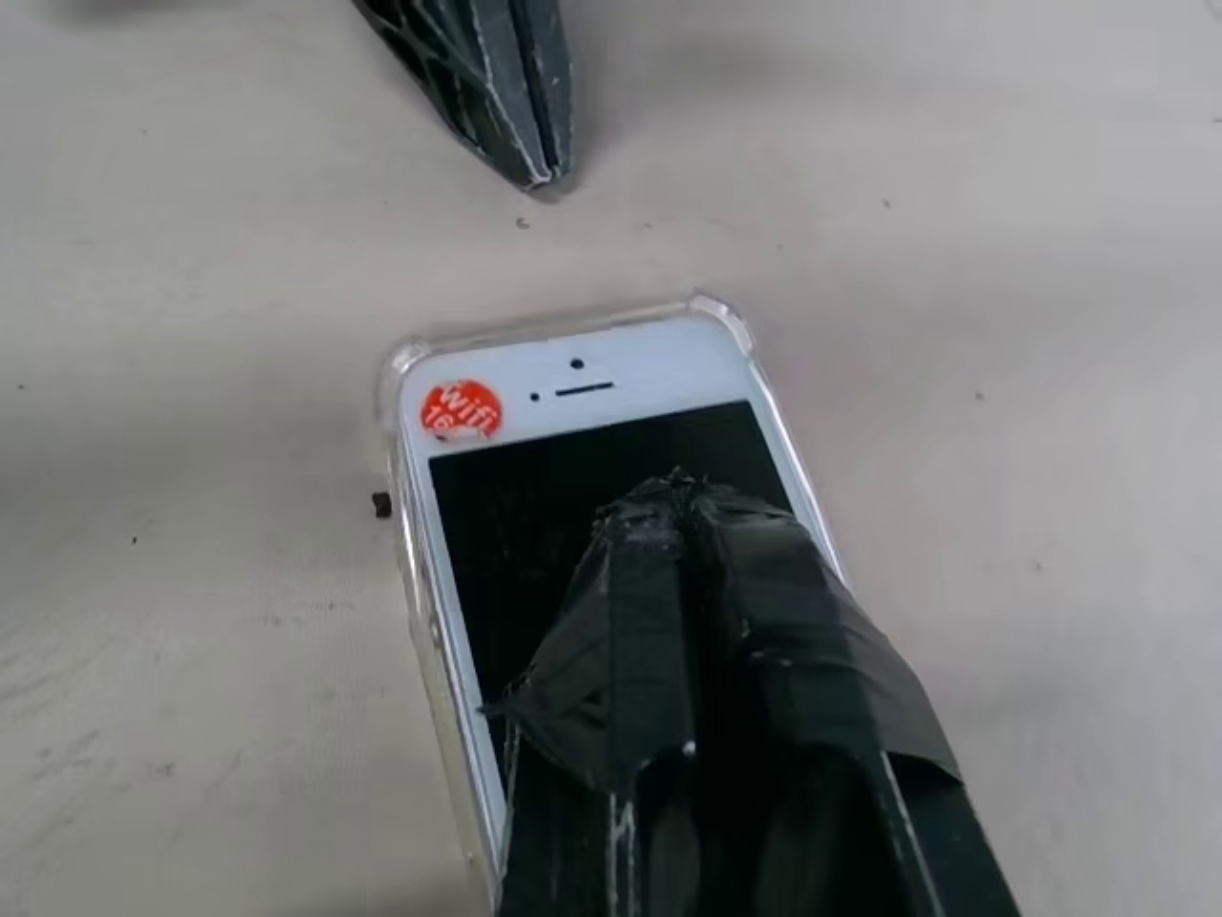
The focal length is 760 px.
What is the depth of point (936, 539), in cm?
11.1
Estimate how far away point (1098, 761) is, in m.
0.102
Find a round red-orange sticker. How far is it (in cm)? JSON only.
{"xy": [461, 409], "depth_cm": 10.4}
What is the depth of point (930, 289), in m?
0.128
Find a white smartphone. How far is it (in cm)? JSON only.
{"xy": [527, 434], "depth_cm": 10.4}
